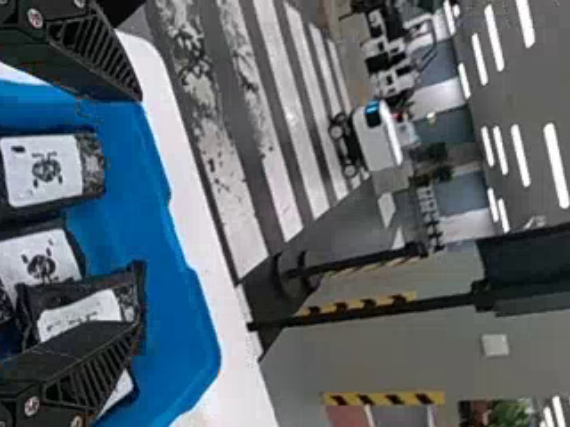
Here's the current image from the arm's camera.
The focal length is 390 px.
Of the packet at x=41, y=168 and the point at x=355, y=34, the one nearer the lens is the packet at x=41, y=168.
The depth at the point at x=440, y=228 is one thousand one hundred seventy-three centimetres.
The point at x=294, y=38 lies at roughly four hundred eight centimetres from the camera.
distance from the point at x=469, y=169 to the packet at x=41, y=168 is roughly one thousand two hundred thirty centimetres
The point at x=426, y=180 appears at a camera distance of one thousand one hundred seventy-three centimetres.
